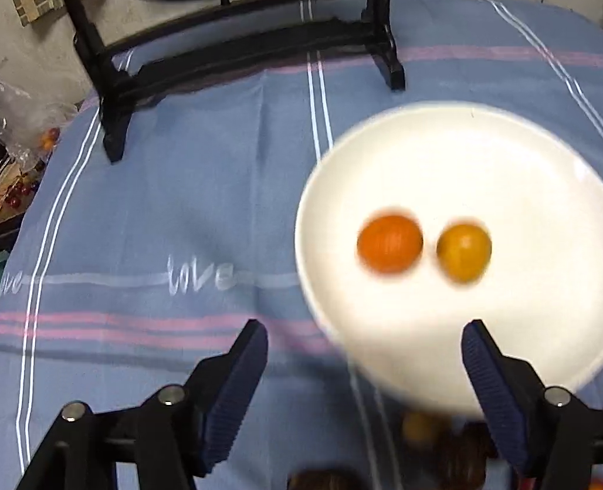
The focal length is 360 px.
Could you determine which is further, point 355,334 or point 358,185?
point 358,185

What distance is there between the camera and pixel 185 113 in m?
0.388

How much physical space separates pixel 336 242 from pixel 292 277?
4.1 cm

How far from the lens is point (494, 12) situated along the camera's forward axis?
41.1 centimetres

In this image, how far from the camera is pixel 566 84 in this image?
12.35 inches

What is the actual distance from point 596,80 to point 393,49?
10.99 inches

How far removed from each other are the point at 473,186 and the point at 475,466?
8.42 inches

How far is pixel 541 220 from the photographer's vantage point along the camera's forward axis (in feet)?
0.795

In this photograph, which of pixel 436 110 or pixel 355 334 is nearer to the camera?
pixel 355 334

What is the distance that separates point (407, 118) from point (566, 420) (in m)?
0.278

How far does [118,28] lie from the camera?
885 millimetres

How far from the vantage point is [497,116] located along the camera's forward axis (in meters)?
0.274

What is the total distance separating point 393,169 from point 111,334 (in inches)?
10.54

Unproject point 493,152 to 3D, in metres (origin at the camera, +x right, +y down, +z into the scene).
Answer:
(0.166, -0.082, 0.277)

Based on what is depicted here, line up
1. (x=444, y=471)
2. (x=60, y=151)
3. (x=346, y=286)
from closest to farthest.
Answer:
(x=444, y=471), (x=346, y=286), (x=60, y=151)

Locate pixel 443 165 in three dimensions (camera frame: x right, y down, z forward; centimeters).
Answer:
(11.9, -6.7, 28.3)

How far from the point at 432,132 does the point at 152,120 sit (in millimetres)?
324

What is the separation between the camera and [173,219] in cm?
30.7

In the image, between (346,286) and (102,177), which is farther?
(102,177)

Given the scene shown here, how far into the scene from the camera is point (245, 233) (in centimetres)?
28.8

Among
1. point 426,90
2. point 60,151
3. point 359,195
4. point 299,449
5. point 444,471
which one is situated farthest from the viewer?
point 60,151

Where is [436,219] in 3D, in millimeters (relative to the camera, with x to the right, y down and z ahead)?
(102, -20, 262)

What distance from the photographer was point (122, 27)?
0.886 m
